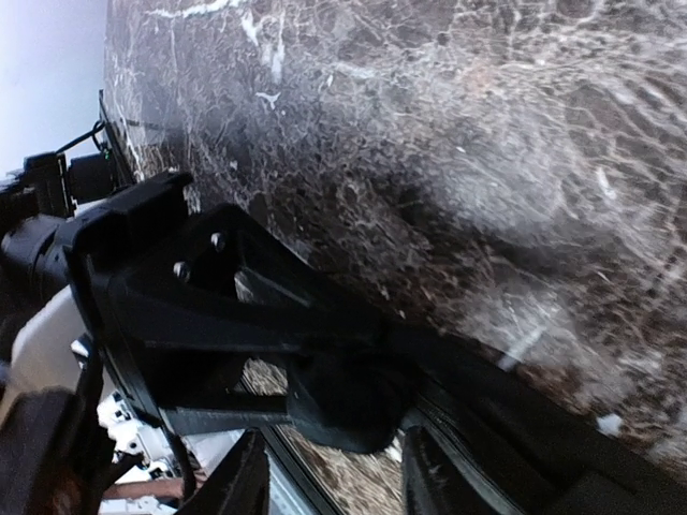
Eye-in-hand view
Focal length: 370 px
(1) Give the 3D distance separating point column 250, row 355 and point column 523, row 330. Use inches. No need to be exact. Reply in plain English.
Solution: Measured point to point, point column 250, row 355 and point column 523, row 330 are 5in apart.
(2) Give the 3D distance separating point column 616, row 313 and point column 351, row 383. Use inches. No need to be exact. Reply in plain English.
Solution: Measured point to point, point column 616, row 313 and point column 351, row 383 are 3in apart.
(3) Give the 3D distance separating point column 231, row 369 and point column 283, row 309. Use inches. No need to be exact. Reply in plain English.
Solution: Measured point to point, point column 231, row 369 and point column 283, row 309 are 2in apart.
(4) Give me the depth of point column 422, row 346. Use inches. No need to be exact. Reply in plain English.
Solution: Point column 422, row 346 lies at roughly 4in from the camera.
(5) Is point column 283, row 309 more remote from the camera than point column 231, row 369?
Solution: Nope.
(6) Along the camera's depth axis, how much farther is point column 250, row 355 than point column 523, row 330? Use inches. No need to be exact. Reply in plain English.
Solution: Point column 250, row 355 sits deeper in the scene than point column 523, row 330, by 3in.
